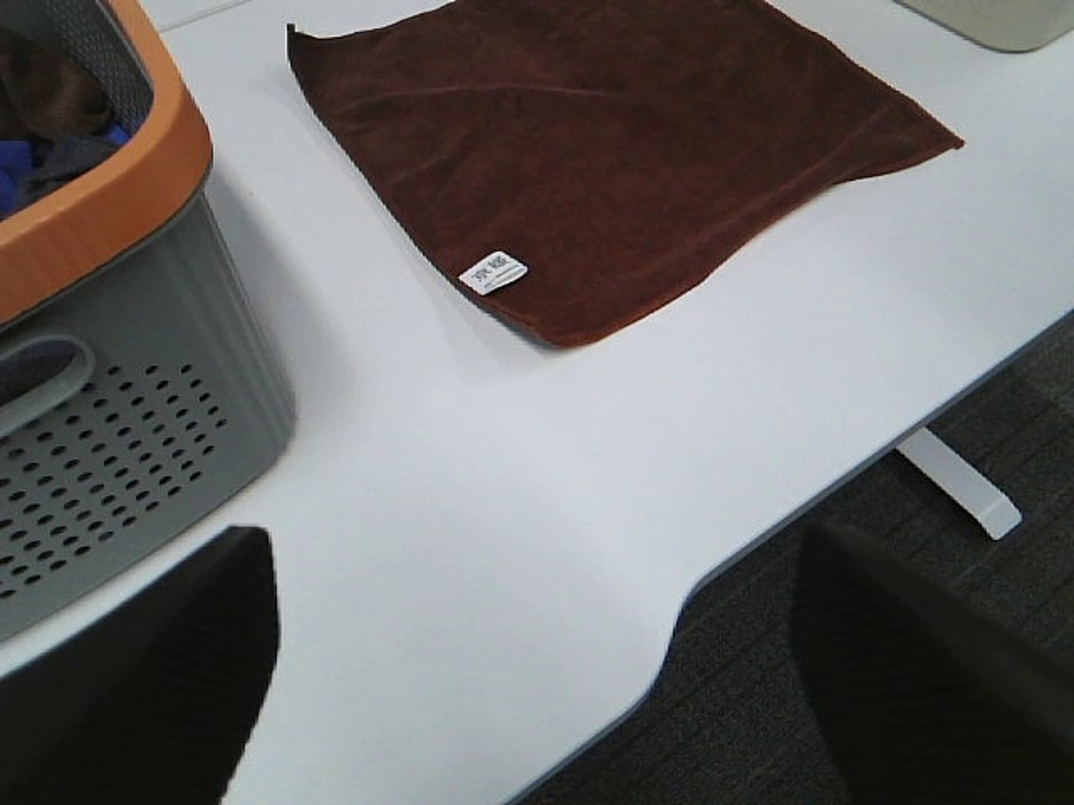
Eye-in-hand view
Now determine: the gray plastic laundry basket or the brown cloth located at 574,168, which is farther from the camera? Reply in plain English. Measured from the camera, the farther of the gray plastic laundry basket and the brown cloth located at 574,168 is the brown cloth.
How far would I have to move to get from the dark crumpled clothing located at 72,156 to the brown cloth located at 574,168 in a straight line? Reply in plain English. A string stretched from the dark crumpled clothing located at 72,156 to the brown cloth located at 574,168 would measure 28.3 centimeters.
